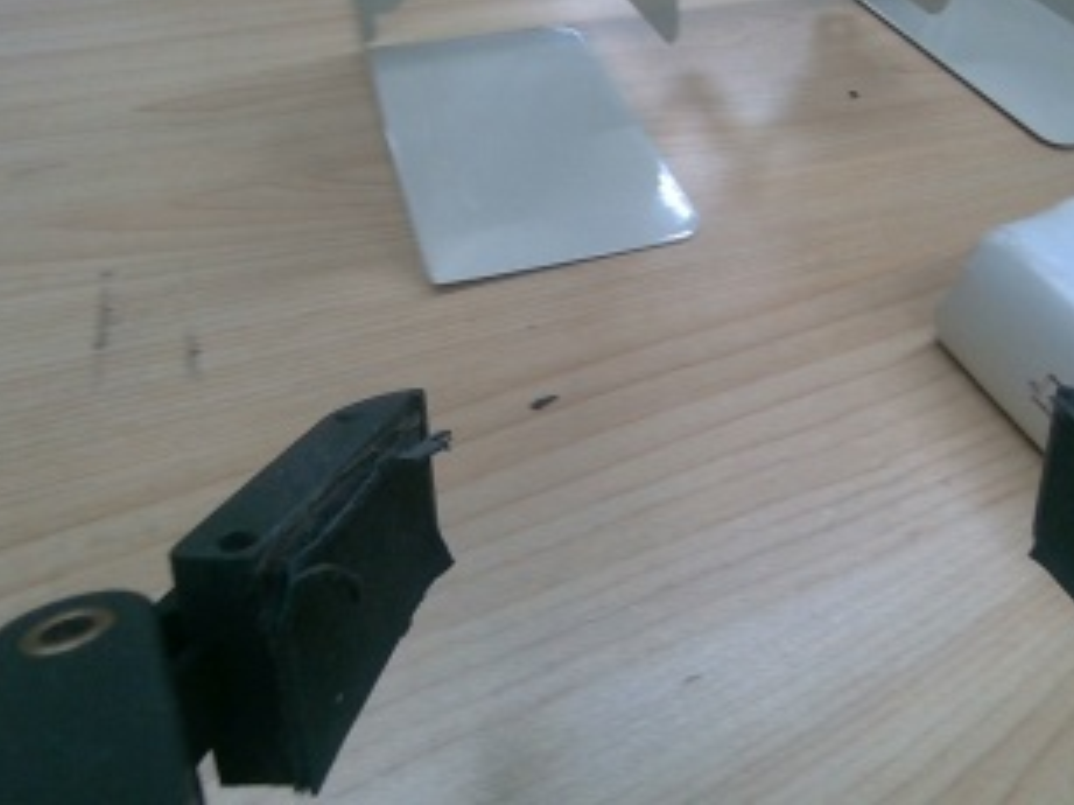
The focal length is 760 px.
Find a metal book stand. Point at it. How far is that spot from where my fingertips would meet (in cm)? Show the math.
Where the fingertips would meet: at (726, 428), depth ≈ 11.2 cm
Metal book stand: at (540, 187), depth ≈ 23.8 cm
Ahead = object depth - fingertip depth = 23.8 - 11.2 = 12.6 cm
Right of the fingertips ≈ -4.6 cm
Down from the fingertips ≈ -6.8 cm
Total distance = √(ahead² + right² + down²) = √(12.6² + (-4.6)² + (-6.8)²) = 15.0 cm
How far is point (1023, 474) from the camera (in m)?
0.186
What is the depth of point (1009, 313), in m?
0.181
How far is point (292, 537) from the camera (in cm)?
6.6
